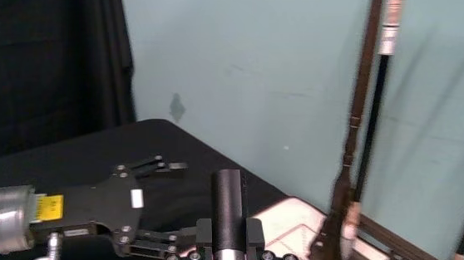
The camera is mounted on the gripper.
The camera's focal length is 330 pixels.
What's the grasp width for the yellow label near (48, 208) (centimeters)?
The yellow label near (48, 208): about 2.1 centimeters.

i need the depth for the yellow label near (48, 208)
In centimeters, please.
The yellow label near (48, 208) sits about 28.2 centimeters away.

